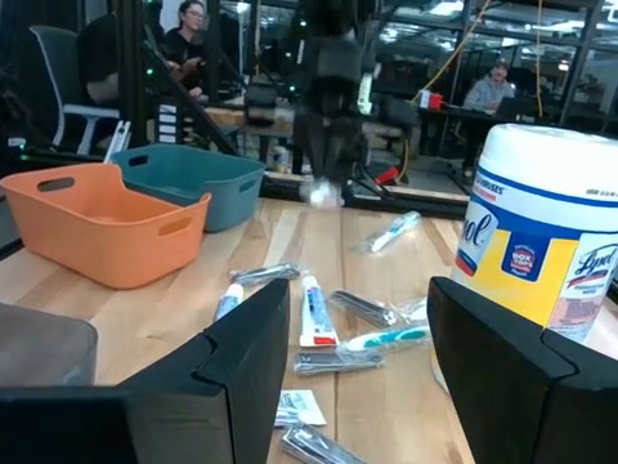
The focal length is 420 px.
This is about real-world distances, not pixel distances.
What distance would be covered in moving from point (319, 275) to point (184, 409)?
460 mm

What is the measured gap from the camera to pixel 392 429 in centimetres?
29.3

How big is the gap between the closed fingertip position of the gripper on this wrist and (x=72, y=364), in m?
0.18

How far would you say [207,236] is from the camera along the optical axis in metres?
0.58

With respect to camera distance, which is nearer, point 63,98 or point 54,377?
point 54,377

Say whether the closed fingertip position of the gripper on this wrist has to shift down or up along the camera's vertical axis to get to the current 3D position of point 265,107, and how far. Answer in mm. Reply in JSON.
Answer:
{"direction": "up", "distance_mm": 152}

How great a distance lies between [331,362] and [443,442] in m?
0.10

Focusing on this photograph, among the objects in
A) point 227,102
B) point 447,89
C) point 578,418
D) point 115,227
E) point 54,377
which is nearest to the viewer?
point 578,418

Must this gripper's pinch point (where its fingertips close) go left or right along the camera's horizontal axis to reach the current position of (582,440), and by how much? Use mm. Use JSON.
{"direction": "right", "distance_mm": 19}

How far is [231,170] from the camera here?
67.0 cm

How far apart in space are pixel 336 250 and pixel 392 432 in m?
0.31

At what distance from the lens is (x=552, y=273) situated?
25.4 cm

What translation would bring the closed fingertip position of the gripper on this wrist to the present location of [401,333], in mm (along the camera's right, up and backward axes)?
(71, -76, -278)

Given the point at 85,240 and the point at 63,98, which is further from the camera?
the point at 63,98

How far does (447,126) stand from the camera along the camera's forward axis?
3.96 meters

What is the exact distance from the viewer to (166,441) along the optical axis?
41 mm

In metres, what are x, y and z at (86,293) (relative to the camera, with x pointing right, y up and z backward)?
(-0.220, -0.061, -0.423)

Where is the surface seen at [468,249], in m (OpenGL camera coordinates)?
(0.117, -0.013, -0.300)

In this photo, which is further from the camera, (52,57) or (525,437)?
(52,57)

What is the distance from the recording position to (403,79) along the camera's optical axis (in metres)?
4.00

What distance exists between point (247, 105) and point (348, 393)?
0.989 feet

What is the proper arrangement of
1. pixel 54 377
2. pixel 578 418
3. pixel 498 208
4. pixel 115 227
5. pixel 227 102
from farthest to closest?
pixel 227 102 > pixel 115 227 > pixel 498 208 > pixel 54 377 > pixel 578 418

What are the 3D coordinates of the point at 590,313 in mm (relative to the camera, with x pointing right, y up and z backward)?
(184, -53, -262)

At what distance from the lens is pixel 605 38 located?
378.5cm

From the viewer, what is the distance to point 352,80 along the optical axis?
398mm

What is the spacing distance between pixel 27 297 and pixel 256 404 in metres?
0.42

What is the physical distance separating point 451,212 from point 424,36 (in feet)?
12.23
